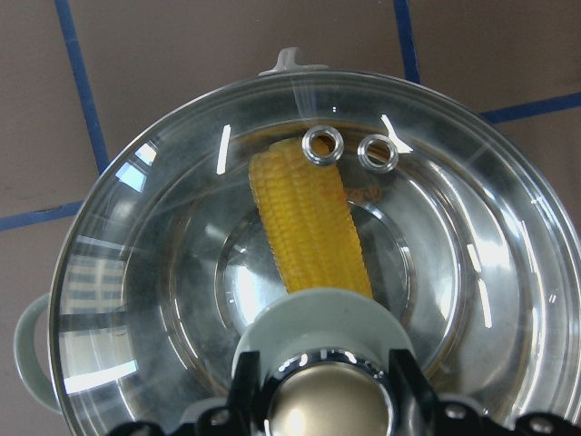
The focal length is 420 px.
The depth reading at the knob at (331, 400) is 13 cm.
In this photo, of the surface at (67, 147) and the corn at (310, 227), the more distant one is the surface at (67, 147).
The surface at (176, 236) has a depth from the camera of 23 cm.
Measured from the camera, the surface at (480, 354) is 22 cm away.
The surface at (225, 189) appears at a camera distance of 23 cm.
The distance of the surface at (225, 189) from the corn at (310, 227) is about 5 cm.
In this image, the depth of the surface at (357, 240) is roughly 24 cm.
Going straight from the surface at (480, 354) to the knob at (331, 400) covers 13 cm.
